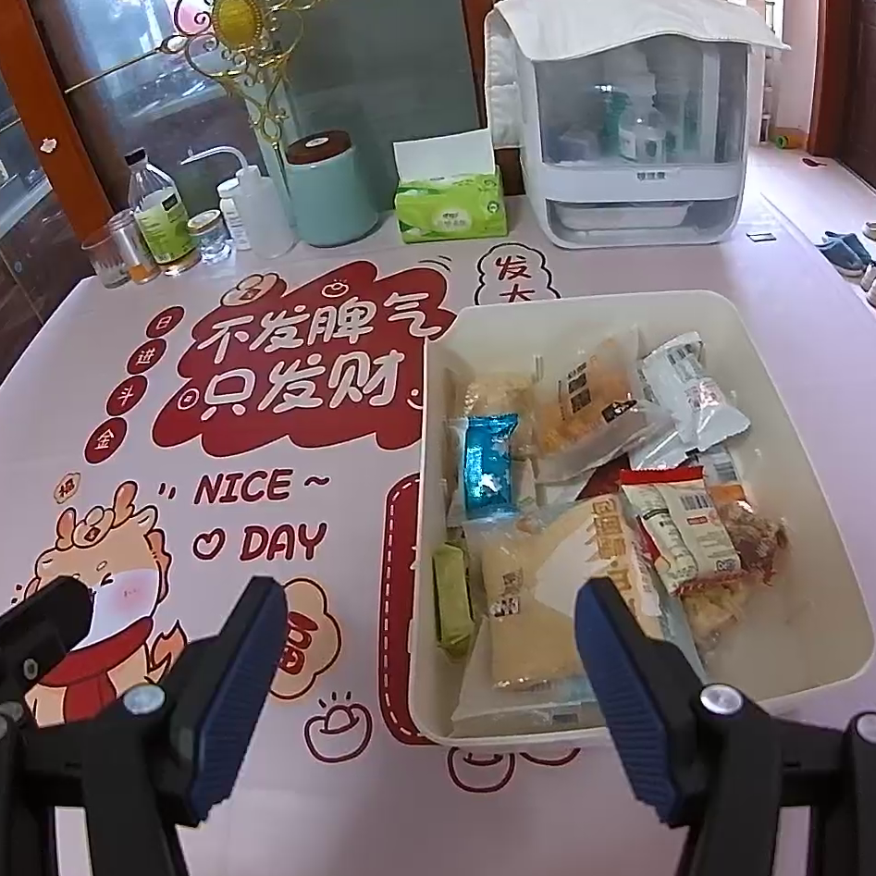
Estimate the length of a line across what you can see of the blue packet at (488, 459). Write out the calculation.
True size: about 7.2 cm
Opposite edges: (487, 518), (490, 415)
Apparent size = sqrt((490 - 487)^2 + (518 - 415)^2) = 103 px
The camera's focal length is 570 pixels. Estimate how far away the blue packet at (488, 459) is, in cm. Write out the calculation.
Distance = focal length * true size / apparent size = 570 * 7.2 / 103 = 39.8 cm
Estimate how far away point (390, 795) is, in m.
0.287
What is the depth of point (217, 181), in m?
0.717
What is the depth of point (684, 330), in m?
0.426
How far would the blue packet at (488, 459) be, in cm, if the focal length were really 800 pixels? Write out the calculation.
Distance = focal length * true size / apparent size = 800 * 7.2 / 103 = 55.9 cm
